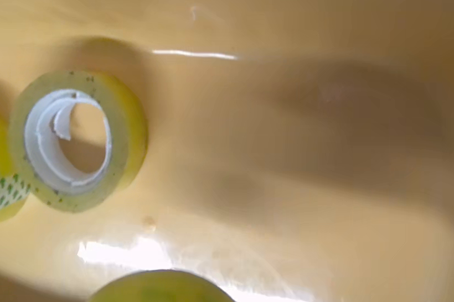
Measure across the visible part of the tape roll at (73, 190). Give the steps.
Physical size ≈ 4.6 cm
Edge pixels: (41, 77), (113, 191)
Apparent size = sqrt((113 - 41)^2 + (191 - 77)^2) = 135 px
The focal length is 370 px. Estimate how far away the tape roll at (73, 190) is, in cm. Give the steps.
Distance = focal length * physical size / apparent size = 370 * 4.6 / 135 = 12.6 cm
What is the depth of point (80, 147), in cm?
14.8
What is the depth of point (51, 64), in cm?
14.9
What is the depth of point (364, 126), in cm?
12.8
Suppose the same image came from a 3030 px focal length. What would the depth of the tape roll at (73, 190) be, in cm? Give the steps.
Distance = focal length * physical size / apparent size = 3030 * 4.6 / 135 = 103.2 cm
